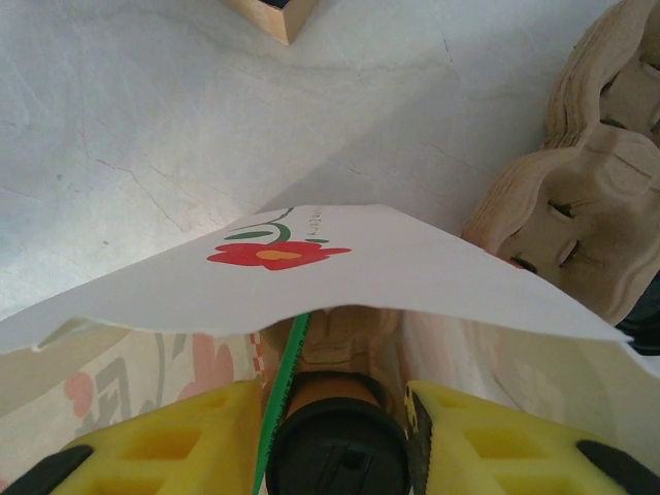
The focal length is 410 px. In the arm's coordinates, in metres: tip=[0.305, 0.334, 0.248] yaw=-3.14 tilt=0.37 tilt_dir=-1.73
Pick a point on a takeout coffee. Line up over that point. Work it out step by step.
Takeout coffee: at (335, 454)
Where the gripper would land: (312, 264)
Gap right in the image: about 0.010 m
Gap up in the image: about -0.094 m
Image right, in the arm's axes = (cos(yaw), sin(yaw)) = (cos(-3.14), sin(-3.14)) = (-1.000, -0.002)
Image up, in the arm's axes = (-sin(yaw), cos(yaw)) = (0.002, -1.000)
Move = gap right * image right + gap up * image up = 0.010 * (-1.000, -0.002) + (-0.094) * (0.002, -1.000) = (-0.010, 0.094) m
Target = tip + move = (0.305, 0.334) + (-0.010, 0.094) = (0.295, 0.428) m
Length of the move = sqrt((-0.010)^2 + 0.094^2) = 0.095 m
Lined up already (within 0.02 m)? 0.095 >= 0.02, so no
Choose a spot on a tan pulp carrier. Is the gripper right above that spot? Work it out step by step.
Tan pulp carrier: at (345, 325)
Where the gripper would land: (312, 264)
Gap right in the image: about 0.025 m
Gap up in the image: about -0.044 m
Image right, in the arm's axes = (cos(yaw), sin(yaw)) = (cos(-3.14), sin(-3.14)) = (-1.000, -0.002)
Image up, in the arm's axes = (-sin(yaw), cos(yaw)) = (0.002, -1.000)
Move = gap right * image right + gap up * image up = 0.025 * (-1.000, -0.002) + (-0.044) * (0.002, -1.000) = (-0.025, 0.044) m
Target = tip + move = (0.305, 0.334) + (-0.025, 0.044) = (0.280, 0.378) m
Length of the move = sqrt((-0.025)^2 + 0.044^2) = 0.051 m
Lined up (within 0.02 m)? 0.051 >= 0.02, so no
